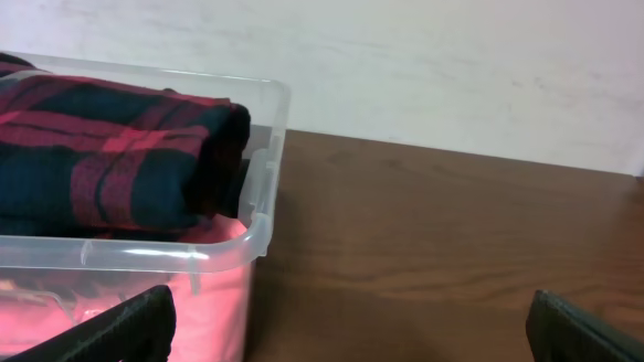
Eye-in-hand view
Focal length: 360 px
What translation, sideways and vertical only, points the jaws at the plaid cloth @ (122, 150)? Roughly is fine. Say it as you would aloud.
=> left by one hundred twelve millimetres; up by fifteen millimetres
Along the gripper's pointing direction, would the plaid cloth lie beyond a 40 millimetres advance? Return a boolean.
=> true
